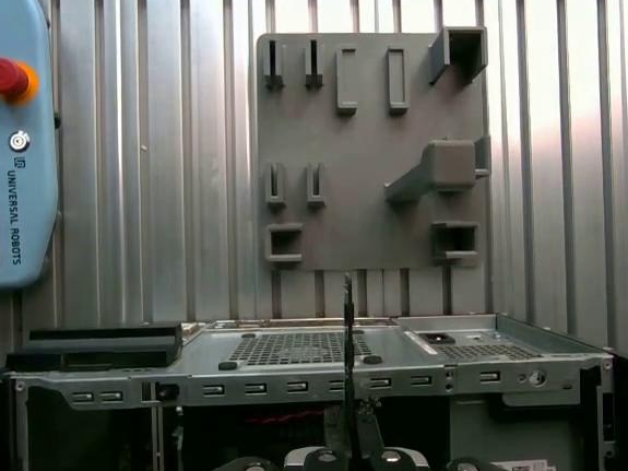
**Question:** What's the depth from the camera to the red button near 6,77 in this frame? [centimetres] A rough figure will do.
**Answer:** Roughly 35 cm.

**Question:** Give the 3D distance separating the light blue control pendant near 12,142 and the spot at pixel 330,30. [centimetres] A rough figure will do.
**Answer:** Close to 29 cm.

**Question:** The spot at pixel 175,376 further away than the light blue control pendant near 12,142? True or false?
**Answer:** false

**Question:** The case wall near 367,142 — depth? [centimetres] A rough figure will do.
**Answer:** Depth: 40 cm.

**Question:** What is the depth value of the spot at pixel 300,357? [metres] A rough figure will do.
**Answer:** Looks like 0.26 m.

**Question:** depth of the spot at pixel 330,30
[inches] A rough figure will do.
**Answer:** 16 in.

